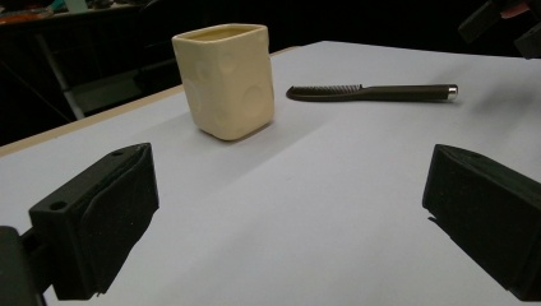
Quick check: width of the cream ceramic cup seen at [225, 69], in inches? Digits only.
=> 3.8
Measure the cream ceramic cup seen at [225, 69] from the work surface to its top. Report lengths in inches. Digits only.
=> 4.4
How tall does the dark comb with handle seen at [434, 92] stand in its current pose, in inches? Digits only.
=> 0.9
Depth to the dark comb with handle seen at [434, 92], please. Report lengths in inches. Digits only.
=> 13.4
